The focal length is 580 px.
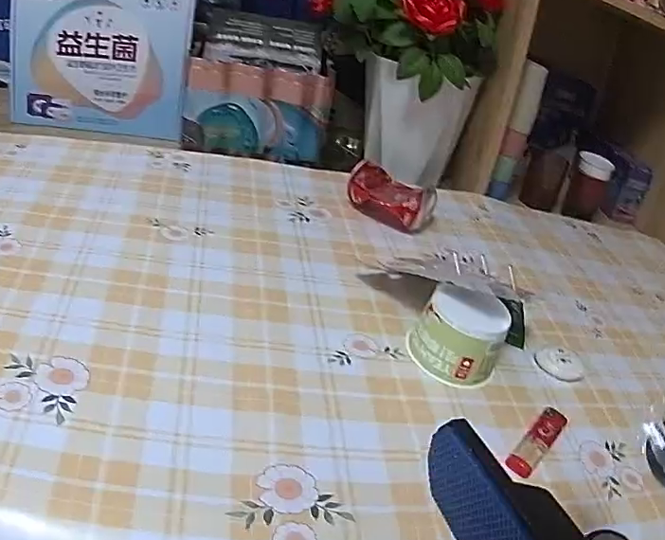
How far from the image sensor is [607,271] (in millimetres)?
767

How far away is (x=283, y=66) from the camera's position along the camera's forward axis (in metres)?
0.85

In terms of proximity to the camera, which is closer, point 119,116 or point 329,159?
point 119,116

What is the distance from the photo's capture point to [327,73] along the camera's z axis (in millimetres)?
819

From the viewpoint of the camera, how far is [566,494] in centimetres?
39.9

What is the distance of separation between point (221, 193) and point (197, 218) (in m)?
0.07

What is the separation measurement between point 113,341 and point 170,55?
1.686 feet

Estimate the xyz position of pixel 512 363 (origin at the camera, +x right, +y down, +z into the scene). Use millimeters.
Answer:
(171, 85, 523)

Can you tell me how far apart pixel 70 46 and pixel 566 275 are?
0.75 meters

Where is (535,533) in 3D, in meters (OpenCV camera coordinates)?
(0.033, 0.040, 0.080)

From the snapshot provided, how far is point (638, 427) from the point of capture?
0.49 meters

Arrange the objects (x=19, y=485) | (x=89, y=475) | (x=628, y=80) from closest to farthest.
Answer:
(x=19, y=485) < (x=89, y=475) < (x=628, y=80)

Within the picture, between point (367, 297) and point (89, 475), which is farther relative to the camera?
point (367, 297)

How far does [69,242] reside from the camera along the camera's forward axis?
50.8 cm

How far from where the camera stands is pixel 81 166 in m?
0.65

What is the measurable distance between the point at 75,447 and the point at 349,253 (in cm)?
36.3

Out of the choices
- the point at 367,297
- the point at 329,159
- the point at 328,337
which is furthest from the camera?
the point at 329,159

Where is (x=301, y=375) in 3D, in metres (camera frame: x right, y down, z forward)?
(-0.022, 0.080, 0.438)

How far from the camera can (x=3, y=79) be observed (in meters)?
0.91

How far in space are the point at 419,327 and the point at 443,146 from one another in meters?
0.44

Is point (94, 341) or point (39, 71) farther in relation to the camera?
point (39, 71)

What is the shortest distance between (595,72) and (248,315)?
3.347 feet

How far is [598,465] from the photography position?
0.43 m
